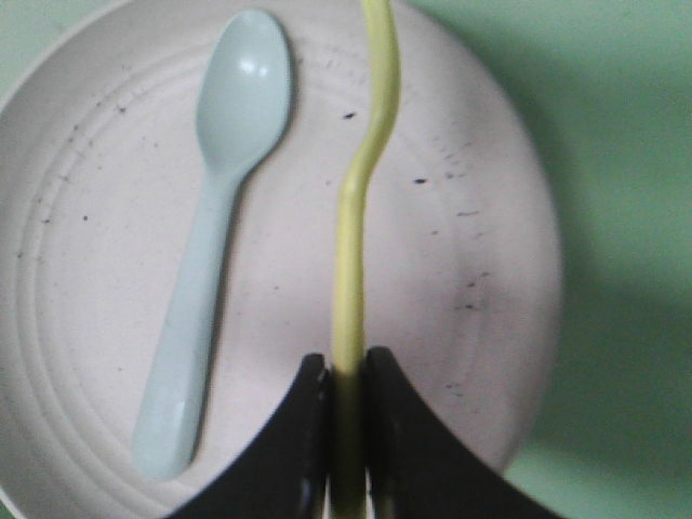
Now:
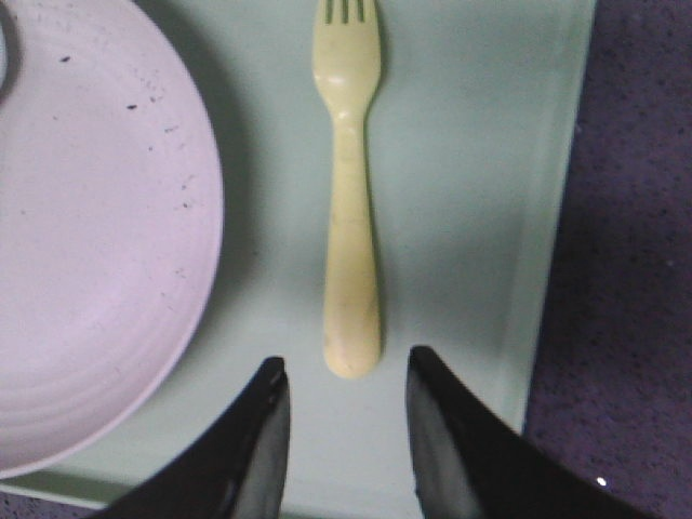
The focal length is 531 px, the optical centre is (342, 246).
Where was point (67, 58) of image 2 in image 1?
[352, 115]
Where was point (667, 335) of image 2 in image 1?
out of view
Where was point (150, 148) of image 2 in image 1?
[435, 232]
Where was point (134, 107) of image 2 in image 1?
[424, 182]
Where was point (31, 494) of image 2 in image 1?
out of view
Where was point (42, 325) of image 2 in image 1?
hidden
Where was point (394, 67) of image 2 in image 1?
out of view
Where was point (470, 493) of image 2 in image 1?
on the gripper
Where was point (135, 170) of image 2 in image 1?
[412, 254]
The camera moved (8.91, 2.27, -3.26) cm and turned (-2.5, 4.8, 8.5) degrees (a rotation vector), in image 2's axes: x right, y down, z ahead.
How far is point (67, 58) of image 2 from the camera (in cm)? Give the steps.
Same point in image 1: (352, 115)
Lens distortion: small
Corrected for the turn = (352, 115) rotated by (2.5, -4.8, -8.5) degrees = (286, 93)
Shift in x = 286 - 67 = 219 px
Pixels from centre = 286 - 342 = -56 px
Depth = (focal length * move right - pixels from centre * move ahead) / shift = (531 * 8.91 - (-56) * (-3.26)) / 219 = (4731.21 - 182.56) / 219 = 4548.65 / 219 = 20.8 cm
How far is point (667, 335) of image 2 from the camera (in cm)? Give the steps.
Same point in image 1: out of view, so can't triangulate
Depth ~ 20.4 cm
